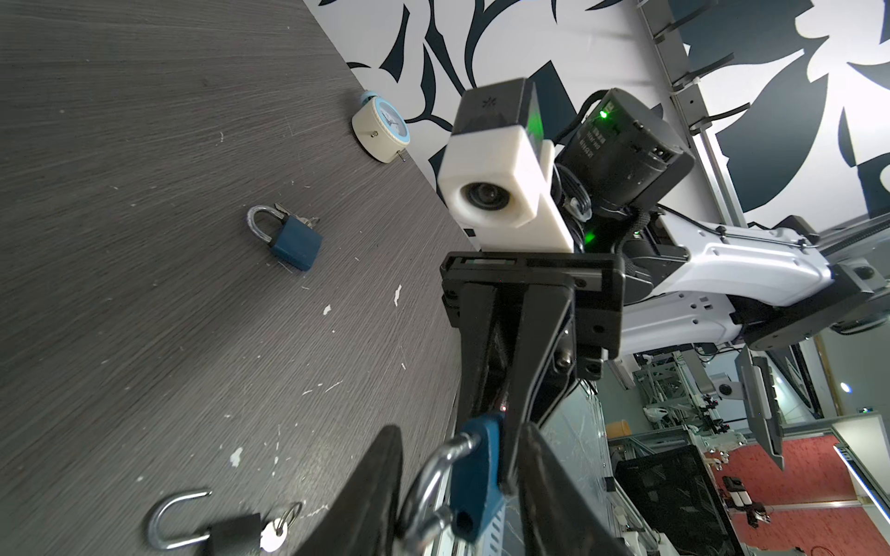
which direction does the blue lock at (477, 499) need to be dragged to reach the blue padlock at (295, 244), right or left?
left

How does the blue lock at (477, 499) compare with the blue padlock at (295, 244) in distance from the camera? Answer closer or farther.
closer

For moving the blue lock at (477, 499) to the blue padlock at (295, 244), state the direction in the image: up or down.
up

